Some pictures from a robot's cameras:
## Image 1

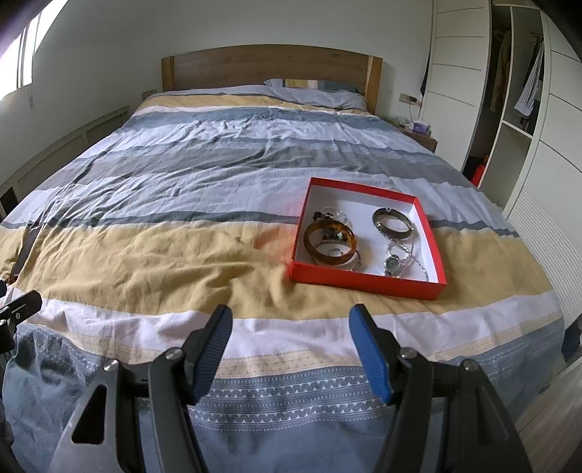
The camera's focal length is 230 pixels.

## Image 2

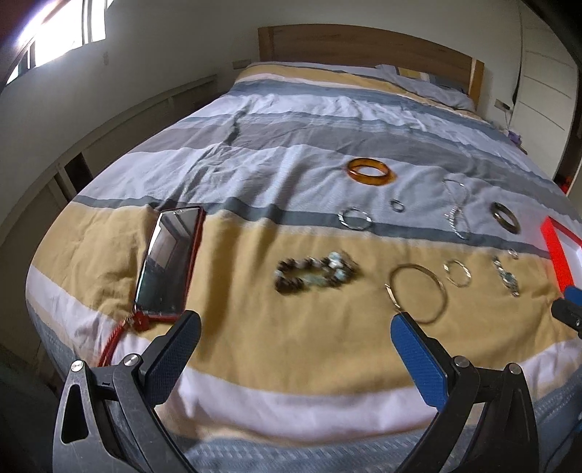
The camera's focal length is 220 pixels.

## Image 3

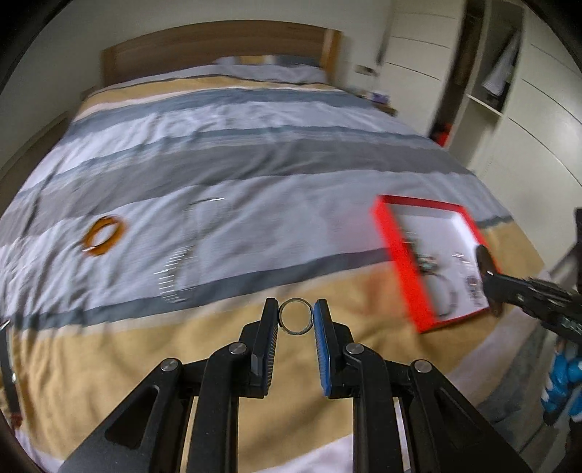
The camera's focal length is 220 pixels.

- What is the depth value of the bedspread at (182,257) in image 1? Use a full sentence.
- The distance from the camera to the bedspread at (182,257) in image 1 is 28.8 centimetres.
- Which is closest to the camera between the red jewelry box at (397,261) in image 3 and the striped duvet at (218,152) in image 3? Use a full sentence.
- When the red jewelry box at (397,261) in image 3 and the striped duvet at (218,152) in image 3 are compared by distance to the camera, the closer is the red jewelry box.
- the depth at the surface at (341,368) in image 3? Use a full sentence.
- The image puts the surface at (341,368) in image 3 at a depth of 7.3 centimetres.
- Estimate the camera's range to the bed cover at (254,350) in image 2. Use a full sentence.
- From where the picture was taken, the bed cover at (254,350) in image 2 is about 17.4 centimetres away.
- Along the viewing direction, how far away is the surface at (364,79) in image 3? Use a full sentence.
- The surface at (364,79) in image 3 appears at a camera distance of 157.8 centimetres.
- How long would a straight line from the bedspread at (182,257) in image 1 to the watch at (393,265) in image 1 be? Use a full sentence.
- As the crow flies, the bedspread at (182,257) in image 1 to the watch at (393,265) in image 1 is 29.1 centimetres.
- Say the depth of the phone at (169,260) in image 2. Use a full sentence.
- The phone at (169,260) in image 2 appears at a camera distance of 23.9 centimetres.
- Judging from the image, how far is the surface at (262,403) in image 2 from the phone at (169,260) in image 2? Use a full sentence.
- The vector from the surface at (262,403) in image 2 to the phone at (169,260) in image 2 has a length of 19.1 centimetres.
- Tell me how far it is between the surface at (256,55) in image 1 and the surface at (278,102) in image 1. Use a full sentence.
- Measured point to point, the surface at (256,55) in image 1 and the surface at (278,102) in image 1 are 60.9 centimetres apart.
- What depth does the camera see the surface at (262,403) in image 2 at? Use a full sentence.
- Measured from the camera, the surface at (262,403) in image 2 is 14.0 centimetres away.
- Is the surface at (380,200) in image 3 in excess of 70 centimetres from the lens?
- no
